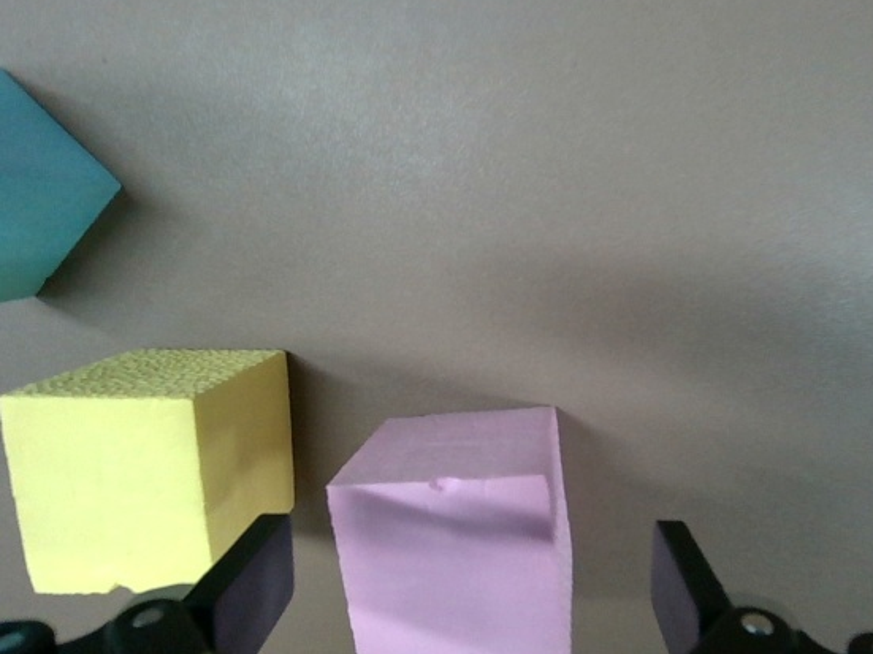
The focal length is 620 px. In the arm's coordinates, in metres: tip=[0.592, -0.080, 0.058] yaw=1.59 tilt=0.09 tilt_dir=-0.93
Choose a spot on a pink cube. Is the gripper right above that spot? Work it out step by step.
Pink cube: pixel (450, 558)
Where the gripper would land: (475, 542)
Gap right in the picture ≈ -0.007 m
Gap up in the picture ≈ -0.005 m
Picture right, in the arm's axes = (cos(yaw), sin(yaw)) = (cos(1.59), sin(1.59)) = (-0.019, 1.000)
Picture up, in the arm's axes = (-sin(yaw), cos(yaw)) = (-1.000, -0.019)
Move = gap right × picture right + gap up × picture up = -0.007 × (-0.019, 1.000) + (-0.005) × (-1.000, -0.019) = (0.005, -0.007) m
New position = tip + move = (0.592, -0.080) + (0.005, -0.007) = (0.597, -0.087) m
Length of the move = √(0.005² + (-0.007)²) = 0.009 m
Lined up (within 0.02 m)? 0.009 < 0.02, so yes
